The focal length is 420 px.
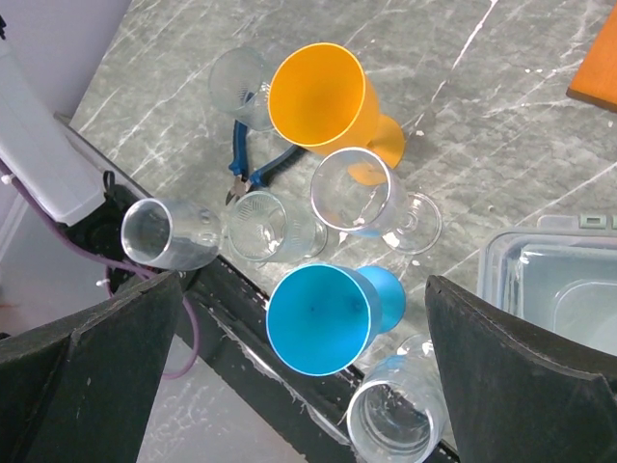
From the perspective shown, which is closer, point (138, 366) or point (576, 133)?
point (138, 366)

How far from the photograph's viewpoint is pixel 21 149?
37.6 cm

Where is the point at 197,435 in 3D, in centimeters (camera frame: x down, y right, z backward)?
(26.3, -14.4, -54.2)

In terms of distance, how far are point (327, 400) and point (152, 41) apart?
1.855 feet

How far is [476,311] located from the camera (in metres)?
0.104

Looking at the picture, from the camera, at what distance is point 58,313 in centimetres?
66.5

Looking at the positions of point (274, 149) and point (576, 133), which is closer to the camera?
point (576, 133)

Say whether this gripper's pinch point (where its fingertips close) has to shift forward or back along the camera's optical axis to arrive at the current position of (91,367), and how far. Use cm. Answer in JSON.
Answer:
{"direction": "back", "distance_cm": 5.7}

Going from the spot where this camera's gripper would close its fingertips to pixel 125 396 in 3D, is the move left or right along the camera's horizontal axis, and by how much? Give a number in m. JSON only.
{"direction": "left", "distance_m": 0.044}

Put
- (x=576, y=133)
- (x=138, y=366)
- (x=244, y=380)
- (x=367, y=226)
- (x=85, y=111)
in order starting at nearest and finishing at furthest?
(x=138, y=366), (x=367, y=226), (x=576, y=133), (x=244, y=380), (x=85, y=111)

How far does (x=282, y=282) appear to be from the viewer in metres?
0.326

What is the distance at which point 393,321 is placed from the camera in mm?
442

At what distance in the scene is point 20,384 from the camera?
0.233 ft

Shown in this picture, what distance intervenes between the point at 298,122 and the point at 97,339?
300mm

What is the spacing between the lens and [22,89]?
0.352 m

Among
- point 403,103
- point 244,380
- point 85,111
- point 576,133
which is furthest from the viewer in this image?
point 85,111

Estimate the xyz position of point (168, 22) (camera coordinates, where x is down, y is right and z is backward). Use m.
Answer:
(-0.311, -0.209, -0.622)

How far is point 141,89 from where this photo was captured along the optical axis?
0.633 m

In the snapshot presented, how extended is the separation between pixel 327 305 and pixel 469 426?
290mm

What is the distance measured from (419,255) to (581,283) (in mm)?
152

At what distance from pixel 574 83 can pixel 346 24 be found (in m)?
0.262

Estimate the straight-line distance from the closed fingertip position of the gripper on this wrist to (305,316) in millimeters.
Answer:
227

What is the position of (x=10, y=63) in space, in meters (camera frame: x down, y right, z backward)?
(-0.135, -0.239, -0.336)

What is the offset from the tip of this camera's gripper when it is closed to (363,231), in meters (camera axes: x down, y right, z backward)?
(-0.018, 0.038, -0.117)

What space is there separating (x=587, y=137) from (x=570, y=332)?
0.612 ft

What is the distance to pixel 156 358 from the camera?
0.420ft

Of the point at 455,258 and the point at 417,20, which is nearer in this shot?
the point at 455,258
